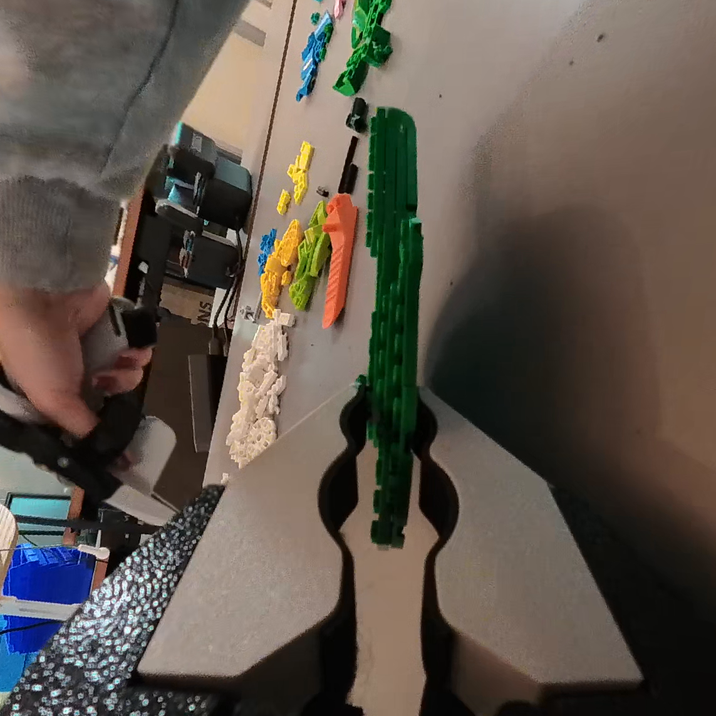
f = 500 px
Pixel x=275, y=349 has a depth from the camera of thirty-five centimetres.
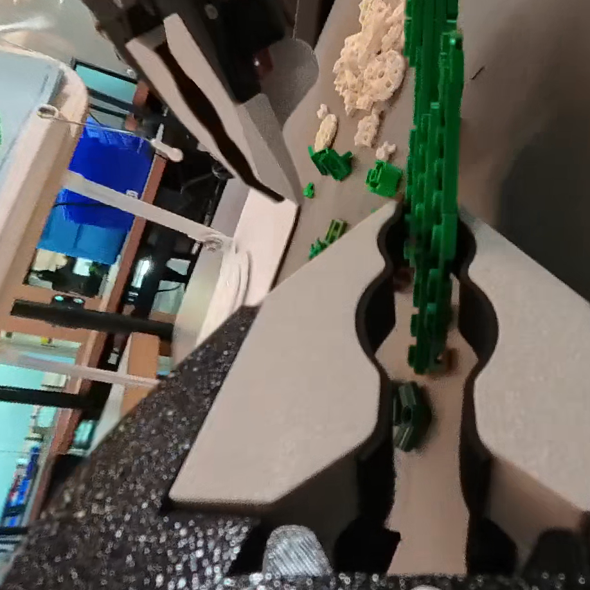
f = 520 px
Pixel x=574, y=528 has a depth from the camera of six centimetres.
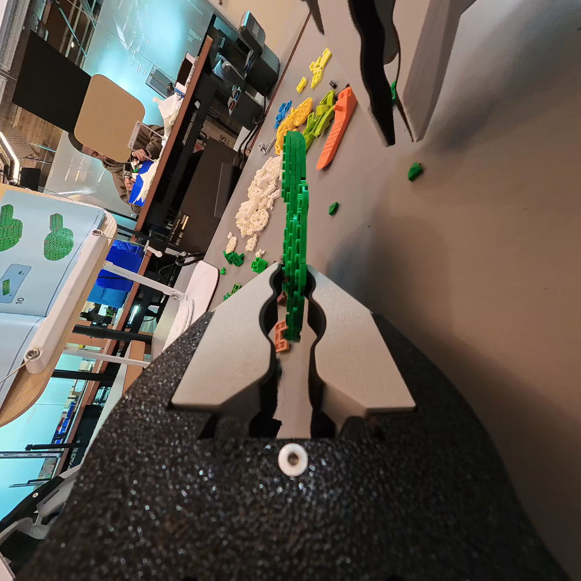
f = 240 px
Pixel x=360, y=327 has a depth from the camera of nine centimetres.
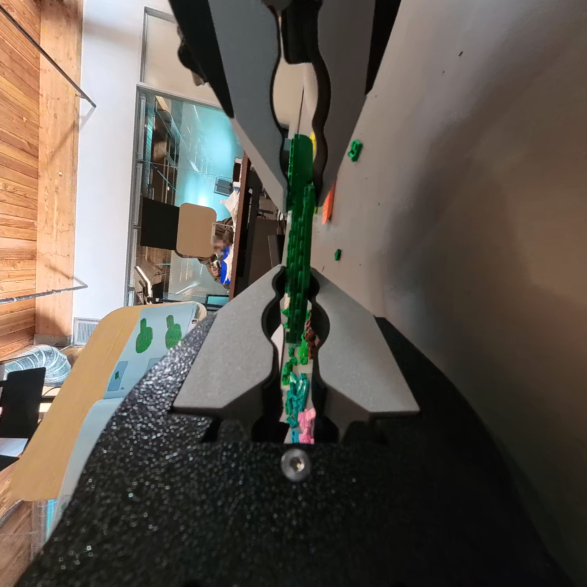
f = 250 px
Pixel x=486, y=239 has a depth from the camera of nine centimetres.
